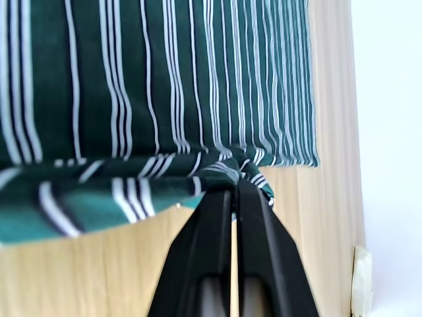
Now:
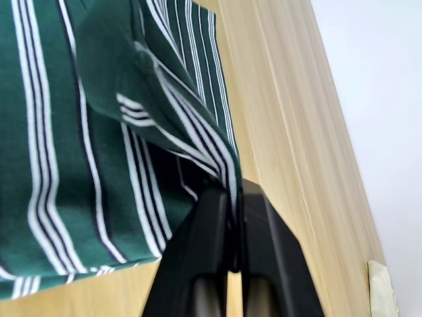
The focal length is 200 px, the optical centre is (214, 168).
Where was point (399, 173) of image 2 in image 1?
[403, 169]
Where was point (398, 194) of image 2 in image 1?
[397, 189]
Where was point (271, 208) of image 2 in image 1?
on the gripper
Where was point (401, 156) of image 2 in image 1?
[409, 154]
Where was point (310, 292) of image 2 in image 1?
on the gripper
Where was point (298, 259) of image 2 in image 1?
on the gripper
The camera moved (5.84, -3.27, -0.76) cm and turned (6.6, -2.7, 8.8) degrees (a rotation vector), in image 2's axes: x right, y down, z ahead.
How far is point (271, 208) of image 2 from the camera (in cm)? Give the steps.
Match in image 1: it moves with the camera, so can't triangulate
Depth ≈ 7.0 cm
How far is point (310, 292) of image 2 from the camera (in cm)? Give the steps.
Match in image 1: it moves with the camera, so can't triangulate
Depth ≈ 5.0 cm
